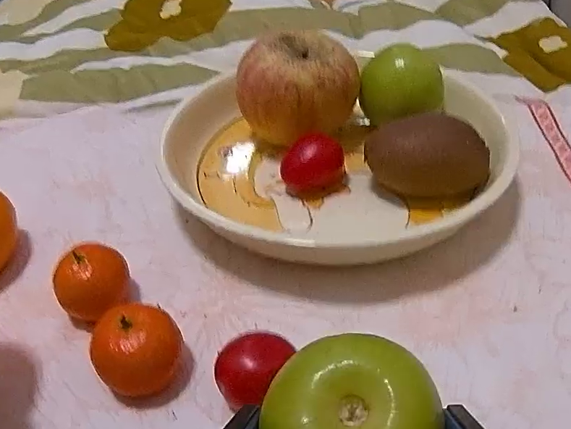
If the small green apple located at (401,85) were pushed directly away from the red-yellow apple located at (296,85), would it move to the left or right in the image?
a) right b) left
a) right
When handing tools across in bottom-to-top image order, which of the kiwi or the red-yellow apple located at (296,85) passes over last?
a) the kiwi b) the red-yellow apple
b) the red-yellow apple
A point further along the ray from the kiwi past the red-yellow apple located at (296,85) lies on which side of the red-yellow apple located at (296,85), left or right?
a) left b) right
a) left
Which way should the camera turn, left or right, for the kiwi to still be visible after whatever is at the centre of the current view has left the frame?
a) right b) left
a) right
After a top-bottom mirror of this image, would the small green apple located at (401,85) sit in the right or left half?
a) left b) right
b) right
